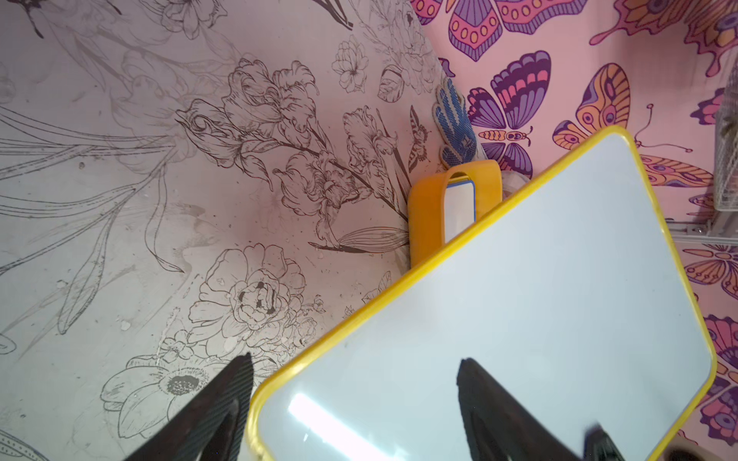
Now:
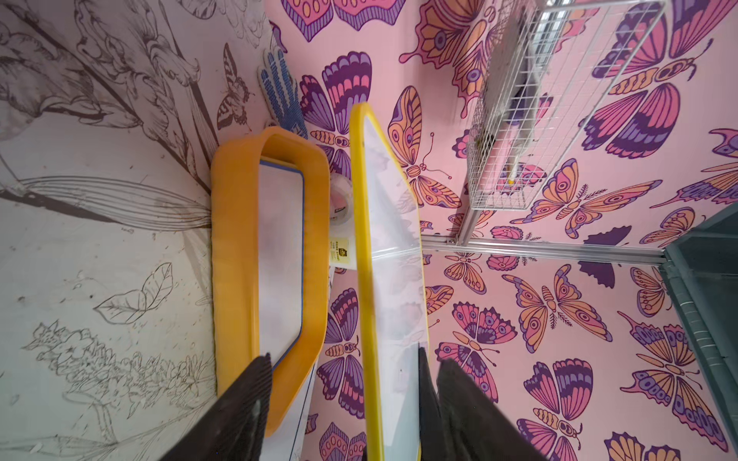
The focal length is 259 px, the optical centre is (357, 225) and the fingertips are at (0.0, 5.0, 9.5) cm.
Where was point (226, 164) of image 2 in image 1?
[417, 200]
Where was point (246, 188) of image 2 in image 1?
[435, 220]
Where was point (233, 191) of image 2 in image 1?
[424, 219]
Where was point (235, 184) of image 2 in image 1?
[426, 216]
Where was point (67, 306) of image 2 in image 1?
[353, 298]
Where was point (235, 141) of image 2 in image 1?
[423, 180]
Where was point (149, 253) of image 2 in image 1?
[380, 266]
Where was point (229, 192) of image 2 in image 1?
[421, 219]
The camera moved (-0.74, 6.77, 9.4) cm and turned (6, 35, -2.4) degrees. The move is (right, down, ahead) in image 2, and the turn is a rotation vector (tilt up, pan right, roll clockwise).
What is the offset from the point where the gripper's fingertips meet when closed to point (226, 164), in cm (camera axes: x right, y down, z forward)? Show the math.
Match in image 1: (417, 200)
Lens distortion: small
Corrected for the turn = (417, 200) rotated by (-6, -35, 2.4) degrees = (253, 227)
Disparity in y = 227 - 164 = 63 px
Pixels from centre = 227 - 225 = 2 px
Depth = (focal length * move down - pixels from centre * move ahead) / disparity = (259 * 6.77 - 2 * 9.4) / 63 = (1753.43 - 18.8) / 63 = 1734.63 / 63 = 27.5 cm
Right of the camera ≈ -13.9 cm
Down from the camera ≈ -6.1 cm
From the fingertips = (right, down, depth) - fingertips = (-13.9, -6.1, 27.5) - (0.0, 5.0, 9.5) = (-13.9, -11.1, 18.0) cm
Would closing now pinch that exact spot? no
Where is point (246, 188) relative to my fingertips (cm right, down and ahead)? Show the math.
Match in image 1: (435, 220)
Lens distortion: small
Corrected for the turn = (435, 220) rotated by (-6, -35, 2.4) degrees = (271, 248)
Disparity in y = 248 - 188 = 60 px
Pixels from centre = 248 - 225 = 23 px
Depth = (focal length * move down - pixels from centre * move ahead) / disparity = (259 * 6.77 - 23 * 9.4) / 60 = (1753.43 - 216.2) / 60 = 1537.23 / 60 = 25.6 cm
Right of the camera = (x - centre x) * depth / focal length = (246 - 357) * 25.6 / 259 = -11.0 cm
Down from the camera = (y - centre y) * depth / focal length = (188 - 225) * 25.6 / 259 = -3.7 cm
From the fingertips = (right, down, depth) - fingertips = (-11.0, -3.7, 25.6) - (0.0, 5.0, 9.5) = (-11.0, -8.7, 16.1) cm
Would closing now pinch that exact spot? no
